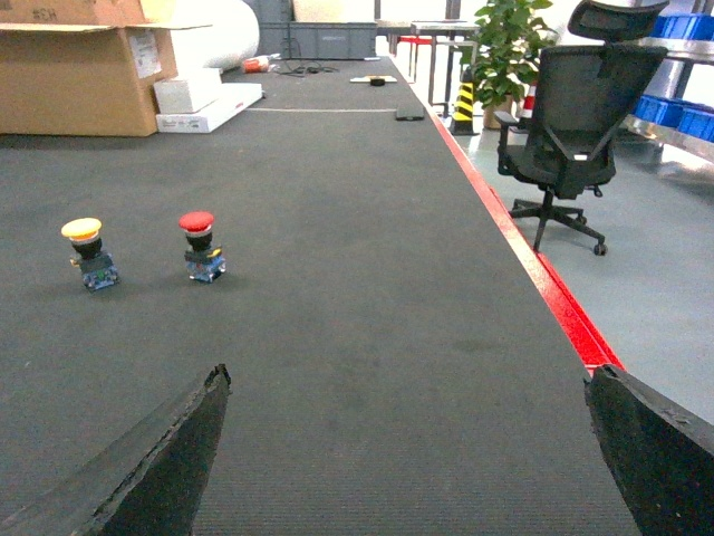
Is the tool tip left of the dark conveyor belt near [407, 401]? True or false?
true
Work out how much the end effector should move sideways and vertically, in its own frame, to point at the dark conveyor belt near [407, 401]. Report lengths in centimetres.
2.4 to the right, 21.4 down
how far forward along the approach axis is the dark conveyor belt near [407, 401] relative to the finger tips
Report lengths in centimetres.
20.3
